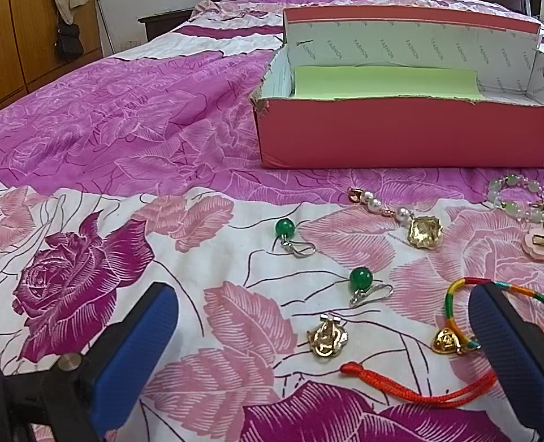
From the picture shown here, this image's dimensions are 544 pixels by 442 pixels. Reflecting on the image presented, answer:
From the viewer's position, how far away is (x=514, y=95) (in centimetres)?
29.0

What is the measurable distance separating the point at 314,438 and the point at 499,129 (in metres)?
0.191

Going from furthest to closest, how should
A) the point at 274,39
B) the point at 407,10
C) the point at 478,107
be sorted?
1. the point at 274,39
2. the point at 407,10
3. the point at 478,107

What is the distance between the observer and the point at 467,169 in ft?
0.644

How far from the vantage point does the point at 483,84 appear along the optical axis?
0.976 feet

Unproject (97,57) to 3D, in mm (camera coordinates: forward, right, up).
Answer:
(1982, -1240, 1074)

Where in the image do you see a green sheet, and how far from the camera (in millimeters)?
(381, 83), 312 millimeters

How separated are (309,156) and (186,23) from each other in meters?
1.149

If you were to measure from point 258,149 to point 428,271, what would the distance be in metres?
0.145

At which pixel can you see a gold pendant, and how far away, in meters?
[325,337], 0.123 meters

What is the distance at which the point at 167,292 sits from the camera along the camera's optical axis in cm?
11.2

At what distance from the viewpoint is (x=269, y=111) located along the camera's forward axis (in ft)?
0.638

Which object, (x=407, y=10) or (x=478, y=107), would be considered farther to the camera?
(x=407, y=10)

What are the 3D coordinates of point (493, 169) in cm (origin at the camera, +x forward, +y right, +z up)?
(19.2, 14.5, 3.2)

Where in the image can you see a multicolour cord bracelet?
(461, 317)

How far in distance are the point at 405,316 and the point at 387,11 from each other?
0.280m

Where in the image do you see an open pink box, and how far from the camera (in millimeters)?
[433,133], 182 millimeters

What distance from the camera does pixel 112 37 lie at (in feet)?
6.526

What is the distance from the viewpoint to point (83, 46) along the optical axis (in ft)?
5.978

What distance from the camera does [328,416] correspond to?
97 millimetres
